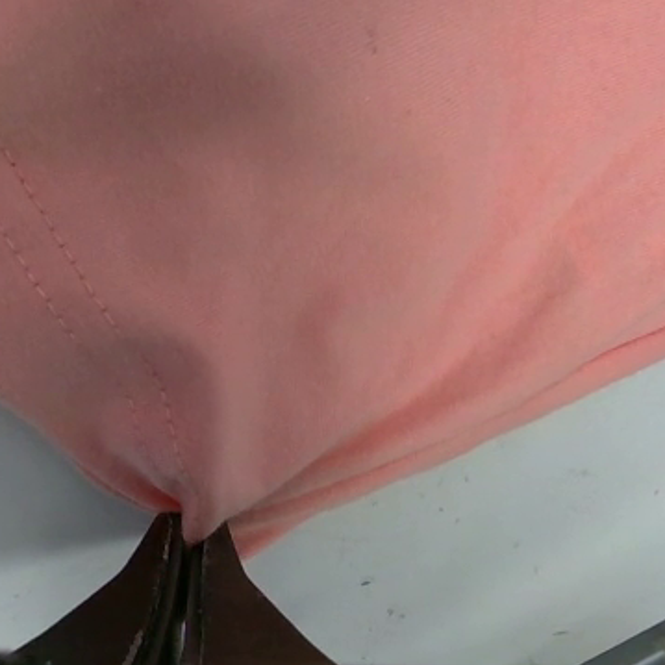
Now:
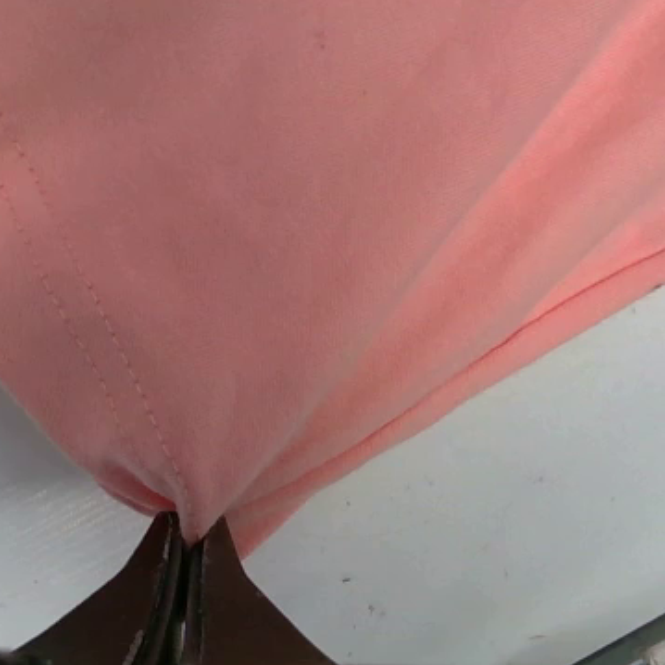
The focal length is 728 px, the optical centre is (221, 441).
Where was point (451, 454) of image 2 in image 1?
[490, 447]
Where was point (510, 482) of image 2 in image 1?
[551, 476]
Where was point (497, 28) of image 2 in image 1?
out of view
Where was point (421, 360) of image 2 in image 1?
[470, 345]
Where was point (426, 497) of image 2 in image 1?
[459, 494]
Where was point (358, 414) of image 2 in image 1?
[394, 406]
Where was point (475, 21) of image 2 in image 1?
out of view
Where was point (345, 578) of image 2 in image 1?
[364, 581]
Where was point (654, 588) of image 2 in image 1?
out of view
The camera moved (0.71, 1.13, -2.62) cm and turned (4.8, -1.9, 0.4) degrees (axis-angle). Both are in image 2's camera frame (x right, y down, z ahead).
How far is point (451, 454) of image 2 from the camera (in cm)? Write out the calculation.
In image 1: (490, 447)
Lens distortion: small
Corrected for the turn = (490, 447) rotated by (-4.8, 1.9, -0.4) degrees = (519, 507)
Shift in x = 519 - 451 = 68 px
Pixels from centre = 519 - 221 = 298 px
Depth = (focal length · move right - pixels from centre · move ahead) / shift = (728 · 0.71 - 298 · (-2.62)) / 68 = (516.88 - (-780.76)) / 68 = 1297.64 / 68 = 19.1 cm
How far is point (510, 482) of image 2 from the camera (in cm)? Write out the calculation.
In image 1: (551, 476)
Lens distortion: small
Corrected for the turn = (551, 476) rotated by (-4.8, 1.9, -0.4) degrees = (584, 536)
Shift in x = 584 - 510 = 74 px
Pixels from centre = 584 - 221 = 363 px
Depth = (focal length · move right - pixels from centre · move ahead) / shift = (728 · 0.71 - 363 · (-2.62)) / 74 = (516.88 - (-951.06)) / 74 = 1467.94 / 74 = 19.8 cm
